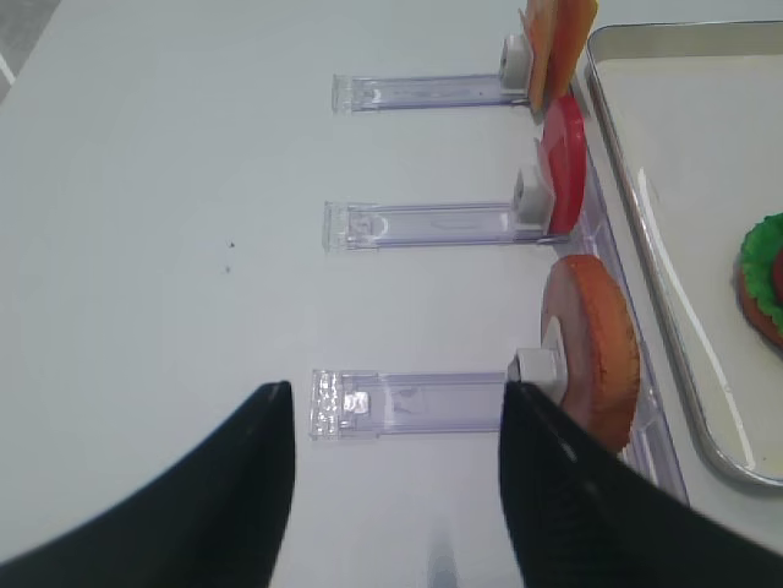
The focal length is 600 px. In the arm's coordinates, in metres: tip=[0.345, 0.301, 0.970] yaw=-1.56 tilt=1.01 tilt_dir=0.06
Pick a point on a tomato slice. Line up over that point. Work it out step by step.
Tomato slice: at (563, 165)
Going straight down, the gripper lands at: (424, 577)
Gap right in the picture ≈ 0.088 m
Gap up in the picture ≈ 0.198 m
Picture right, in the arm's axes = (cos(yaw), sin(yaw)) = (cos(-1.56), sin(-1.56)) = (0.011, -1.000)
Picture up, in the arm's axes = (-sin(yaw), cos(yaw)) = (1.000, 0.011)
Move = gap right × picture right + gap up × picture up = 0.088 × (0.011, -1.000) + 0.198 × (1.000, 0.011) = (0.199, -0.086) m
New position = tip + move = (0.345, 0.301) + (0.199, -0.086) = (0.544, 0.215) m
Distance to move = √(0.199² + (-0.086)²) = 0.217 m
Already lined up (within 0.02 m)? 0.217 ≥ 0.02, so no
